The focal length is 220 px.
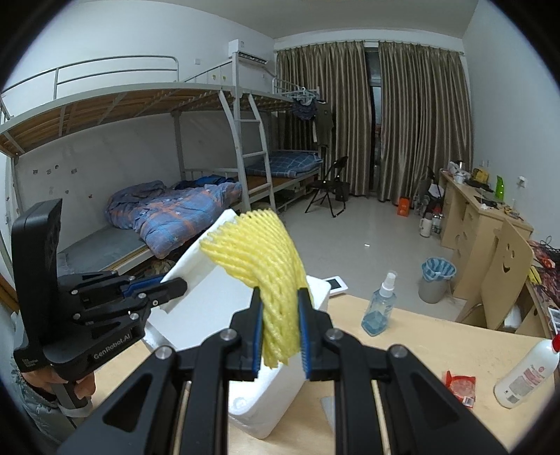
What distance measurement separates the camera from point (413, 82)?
2038mm

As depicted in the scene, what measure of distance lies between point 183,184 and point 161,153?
45.5 cm

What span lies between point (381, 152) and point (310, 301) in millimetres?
3422

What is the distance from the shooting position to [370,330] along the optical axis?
1.091 feet

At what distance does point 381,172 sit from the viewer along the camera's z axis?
2.966m

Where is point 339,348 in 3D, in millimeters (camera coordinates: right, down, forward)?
(22, 41, 71)

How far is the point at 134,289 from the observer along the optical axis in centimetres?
15.9

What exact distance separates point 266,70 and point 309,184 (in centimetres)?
224.7

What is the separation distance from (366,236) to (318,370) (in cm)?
232.4

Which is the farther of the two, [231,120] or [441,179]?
[441,179]

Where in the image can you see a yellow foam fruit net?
(265,266)

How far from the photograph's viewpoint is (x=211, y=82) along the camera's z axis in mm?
2159

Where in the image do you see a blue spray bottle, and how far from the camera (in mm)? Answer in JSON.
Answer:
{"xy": [379, 305], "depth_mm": 309}

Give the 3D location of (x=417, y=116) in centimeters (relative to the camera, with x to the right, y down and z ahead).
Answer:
(198.4, -176.8, 226.8)

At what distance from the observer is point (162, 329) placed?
0.179 metres

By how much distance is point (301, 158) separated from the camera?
10.324ft

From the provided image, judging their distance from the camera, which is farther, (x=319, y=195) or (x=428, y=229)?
(x=319, y=195)

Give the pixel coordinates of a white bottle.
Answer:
(528, 373)

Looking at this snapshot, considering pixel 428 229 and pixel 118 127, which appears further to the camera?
pixel 428 229

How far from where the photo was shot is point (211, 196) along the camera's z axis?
4.664ft
